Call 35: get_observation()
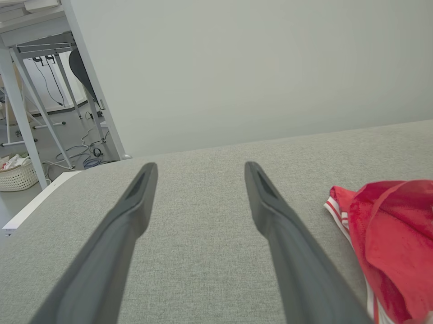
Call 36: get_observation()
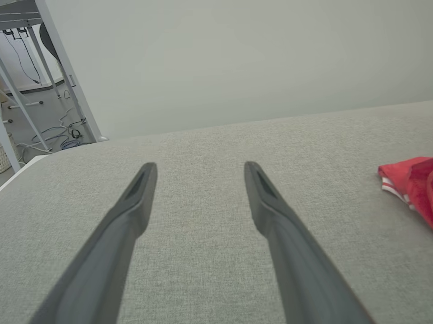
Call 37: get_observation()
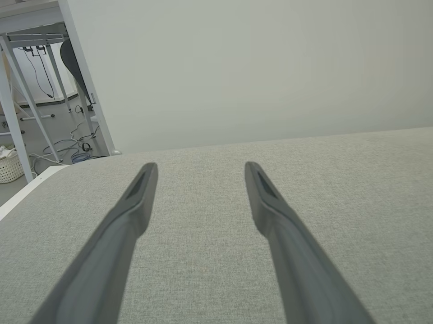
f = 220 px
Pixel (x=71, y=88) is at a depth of 100.3 inches.
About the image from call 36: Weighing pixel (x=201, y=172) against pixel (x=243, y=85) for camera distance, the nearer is pixel (x=201, y=172).
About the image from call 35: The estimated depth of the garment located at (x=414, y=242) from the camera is 8.5 inches.
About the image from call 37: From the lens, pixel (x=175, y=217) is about 11.9 inches away.
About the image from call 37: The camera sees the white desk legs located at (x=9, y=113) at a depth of 34.6 inches.
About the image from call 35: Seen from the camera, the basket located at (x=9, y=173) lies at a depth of 45.1 inches.
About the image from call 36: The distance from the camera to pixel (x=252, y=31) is 21.3 inches.
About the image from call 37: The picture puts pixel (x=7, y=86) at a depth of 32.9 inches.
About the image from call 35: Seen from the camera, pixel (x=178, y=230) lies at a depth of 11.5 inches.
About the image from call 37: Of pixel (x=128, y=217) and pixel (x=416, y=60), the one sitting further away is pixel (x=416, y=60).
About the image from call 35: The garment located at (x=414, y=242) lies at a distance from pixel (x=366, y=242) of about 1.9 inches.
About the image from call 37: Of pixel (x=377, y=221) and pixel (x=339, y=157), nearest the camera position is pixel (x=377, y=221).
